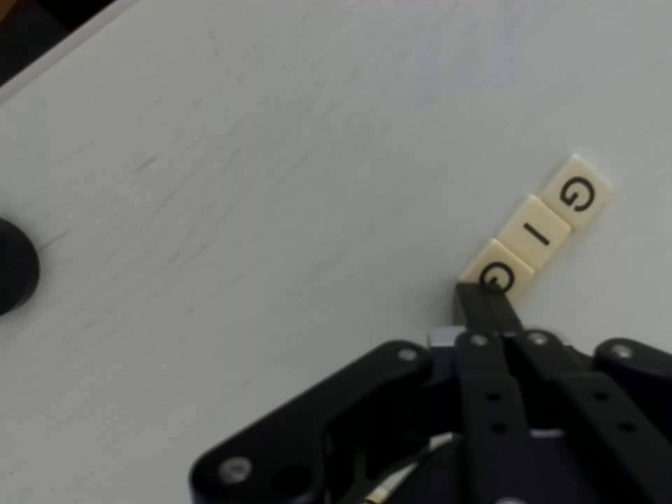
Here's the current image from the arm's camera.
camera range to the tile at (534, 233) = 17.2 centimetres
width of the tile at (534, 233) in scene = 2.0 centimetres
